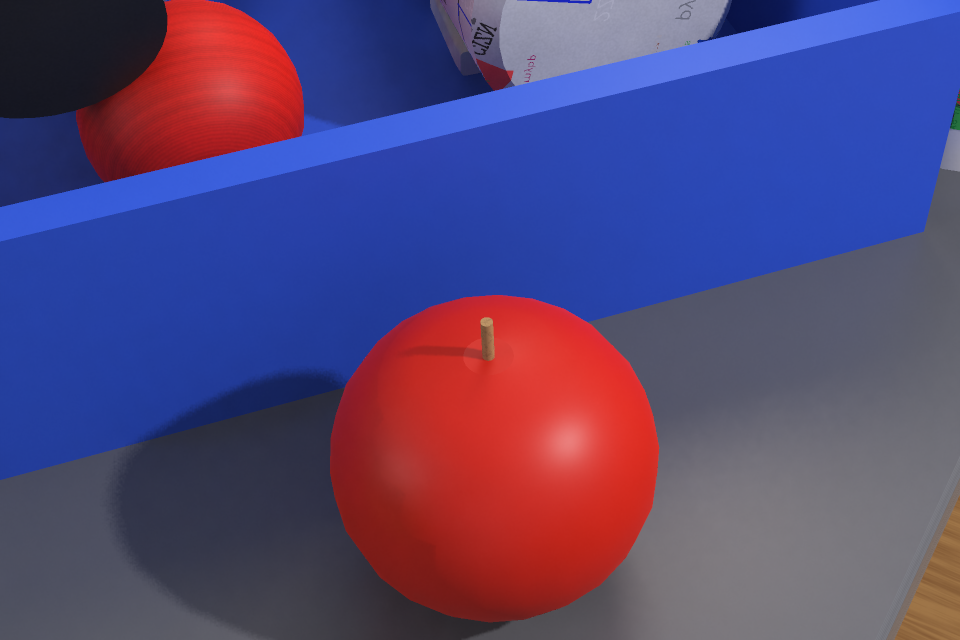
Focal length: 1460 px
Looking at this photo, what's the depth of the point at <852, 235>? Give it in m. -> approximately 0.399 m
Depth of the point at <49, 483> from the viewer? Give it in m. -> approximately 0.360 m
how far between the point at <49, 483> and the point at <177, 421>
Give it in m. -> approximately 0.034 m
